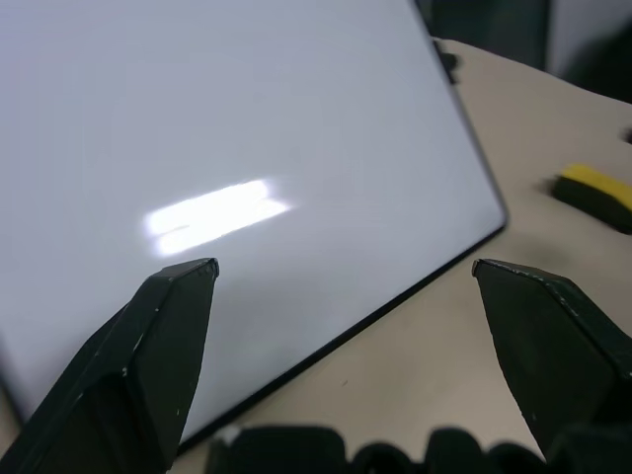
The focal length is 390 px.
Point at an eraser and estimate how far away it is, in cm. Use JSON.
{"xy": [593, 194], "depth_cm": 30.1}
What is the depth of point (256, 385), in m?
0.16
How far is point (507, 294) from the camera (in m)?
0.09
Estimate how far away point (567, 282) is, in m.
0.08
